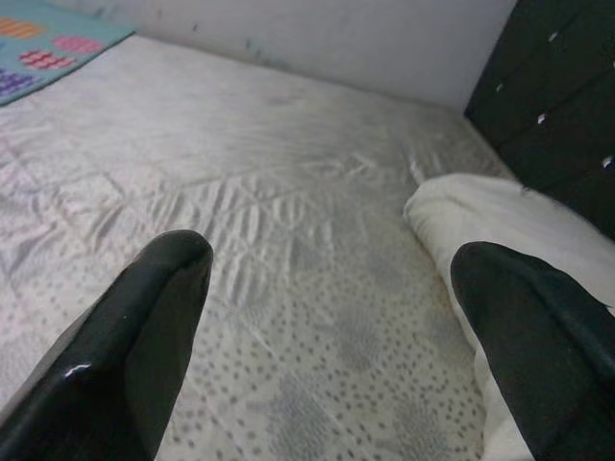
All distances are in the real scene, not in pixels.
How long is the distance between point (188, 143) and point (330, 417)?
649 mm

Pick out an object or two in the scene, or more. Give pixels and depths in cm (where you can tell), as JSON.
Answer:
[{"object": "headboard", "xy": [548, 85]}, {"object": "pillow", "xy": [500, 220], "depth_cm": 61.2}]

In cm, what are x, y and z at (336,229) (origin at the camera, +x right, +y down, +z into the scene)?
(5.2, -0.1, 74.2)

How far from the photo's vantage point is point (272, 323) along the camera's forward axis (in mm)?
533

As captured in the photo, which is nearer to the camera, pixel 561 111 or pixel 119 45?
pixel 561 111

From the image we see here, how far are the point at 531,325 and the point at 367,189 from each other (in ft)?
2.731

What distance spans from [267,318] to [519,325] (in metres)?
0.483

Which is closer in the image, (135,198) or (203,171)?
(135,198)

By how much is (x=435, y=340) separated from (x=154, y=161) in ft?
2.015

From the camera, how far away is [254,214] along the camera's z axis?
0.716m

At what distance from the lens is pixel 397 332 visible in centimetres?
57.5

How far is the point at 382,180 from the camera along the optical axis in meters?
0.945

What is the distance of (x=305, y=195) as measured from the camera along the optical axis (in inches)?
31.74

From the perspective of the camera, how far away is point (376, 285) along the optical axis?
644 millimetres

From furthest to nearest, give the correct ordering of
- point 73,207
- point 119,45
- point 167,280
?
1. point 119,45
2. point 73,207
3. point 167,280

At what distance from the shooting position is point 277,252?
64.9 centimetres

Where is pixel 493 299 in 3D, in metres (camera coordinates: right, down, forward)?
(0.041, 0.016, 0.087)

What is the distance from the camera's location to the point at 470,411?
1.637 feet
